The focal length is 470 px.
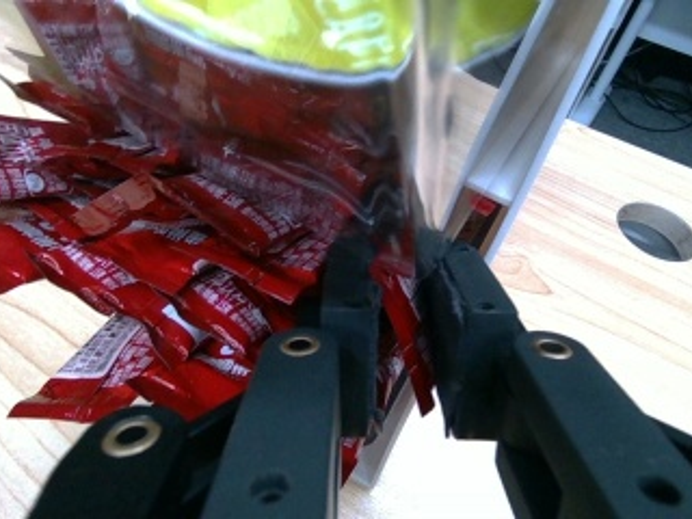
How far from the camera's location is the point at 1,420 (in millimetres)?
187

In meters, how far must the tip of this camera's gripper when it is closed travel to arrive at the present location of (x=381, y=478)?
0.106

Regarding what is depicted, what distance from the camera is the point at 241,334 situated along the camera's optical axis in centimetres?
10.9

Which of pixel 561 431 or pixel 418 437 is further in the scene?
pixel 418 437

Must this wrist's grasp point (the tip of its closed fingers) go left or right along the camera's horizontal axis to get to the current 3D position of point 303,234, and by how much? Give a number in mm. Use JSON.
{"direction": "left", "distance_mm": 19}

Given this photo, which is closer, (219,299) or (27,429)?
(219,299)

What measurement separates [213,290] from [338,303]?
4.7 cm

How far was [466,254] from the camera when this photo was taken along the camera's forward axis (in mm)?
92

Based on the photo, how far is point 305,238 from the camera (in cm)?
8.1

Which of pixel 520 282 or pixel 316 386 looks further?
pixel 520 282

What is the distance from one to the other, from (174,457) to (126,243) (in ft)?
0.239

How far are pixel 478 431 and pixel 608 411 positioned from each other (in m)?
0.027

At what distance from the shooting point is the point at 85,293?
11.9 cm

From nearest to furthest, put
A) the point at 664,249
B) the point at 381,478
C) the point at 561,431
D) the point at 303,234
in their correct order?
the point at 561,431 < the point at 303,234 < the point at 381,478 < the point at 664,249

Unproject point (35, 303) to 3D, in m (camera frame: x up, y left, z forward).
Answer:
(-0.020, 0.143, 0.220)

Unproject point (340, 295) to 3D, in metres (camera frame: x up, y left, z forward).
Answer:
(-0.006, 0.001, 0.077)

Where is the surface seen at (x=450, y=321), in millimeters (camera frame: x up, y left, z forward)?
(-10, -18, 78)

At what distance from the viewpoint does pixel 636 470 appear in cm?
4.8

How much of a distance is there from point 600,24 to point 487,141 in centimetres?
2.9

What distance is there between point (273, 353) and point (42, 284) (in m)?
0.206

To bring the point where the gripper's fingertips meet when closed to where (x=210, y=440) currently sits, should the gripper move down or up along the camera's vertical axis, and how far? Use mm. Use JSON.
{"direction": "down", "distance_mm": 18}

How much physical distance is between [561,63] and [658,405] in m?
0.194

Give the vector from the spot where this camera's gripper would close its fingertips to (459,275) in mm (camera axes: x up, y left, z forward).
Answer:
(4, -8, -28)

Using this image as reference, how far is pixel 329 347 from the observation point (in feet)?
0.233

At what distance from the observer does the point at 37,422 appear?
0.187 m

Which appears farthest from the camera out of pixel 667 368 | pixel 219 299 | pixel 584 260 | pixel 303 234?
pixel 584 260

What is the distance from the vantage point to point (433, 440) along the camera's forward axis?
0.636 ft
